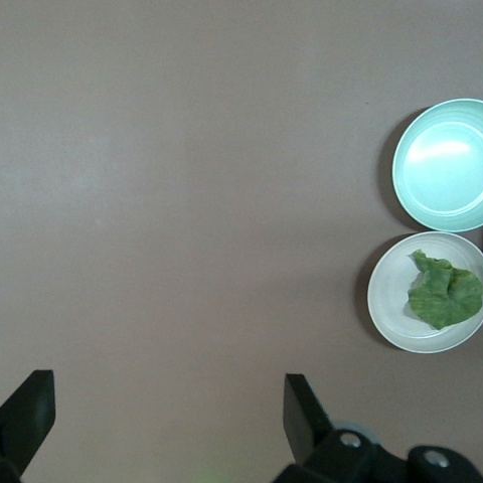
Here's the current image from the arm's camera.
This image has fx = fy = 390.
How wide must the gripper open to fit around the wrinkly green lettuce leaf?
10.6 centimetres

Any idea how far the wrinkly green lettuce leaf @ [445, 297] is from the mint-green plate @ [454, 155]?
22.1 centimetres

